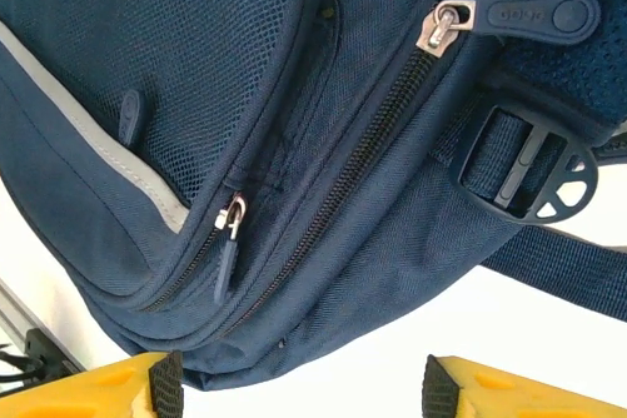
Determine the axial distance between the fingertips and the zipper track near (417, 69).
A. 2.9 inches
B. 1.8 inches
A

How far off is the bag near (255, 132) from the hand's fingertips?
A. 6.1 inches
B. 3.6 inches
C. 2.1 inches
B

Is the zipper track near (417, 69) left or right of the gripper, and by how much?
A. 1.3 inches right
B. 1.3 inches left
A

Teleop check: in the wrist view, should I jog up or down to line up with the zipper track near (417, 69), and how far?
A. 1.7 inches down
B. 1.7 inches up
B

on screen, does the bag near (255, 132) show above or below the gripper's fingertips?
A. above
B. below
A

